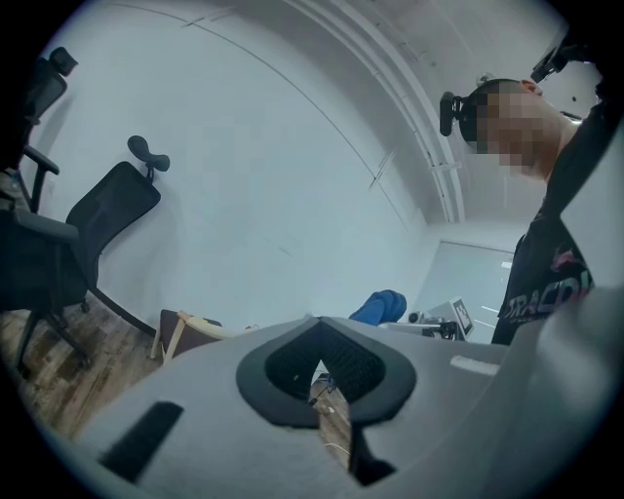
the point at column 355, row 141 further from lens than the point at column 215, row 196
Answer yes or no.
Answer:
Yes
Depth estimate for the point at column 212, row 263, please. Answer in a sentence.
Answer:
The depth at the point at column 212, row 263 is 0.819 meters.
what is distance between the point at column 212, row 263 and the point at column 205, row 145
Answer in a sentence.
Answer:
In the real scene, the point at column 212, row 263 and the point at column 205, row 145 are separated by 0.759 meters, point to point.
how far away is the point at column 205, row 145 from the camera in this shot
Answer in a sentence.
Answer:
The depth of the point at column 205, row 145 is 0.689 meters.
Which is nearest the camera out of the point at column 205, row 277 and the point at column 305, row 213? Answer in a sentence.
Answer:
Measured from the camera, the closer of the point at column 205, row 277 and the point at column 305, row 213 is the point at column 205, row 277.
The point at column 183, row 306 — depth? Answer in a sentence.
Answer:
The picture puts the point at column 183, row 306 at a depth of 0.751 meters.
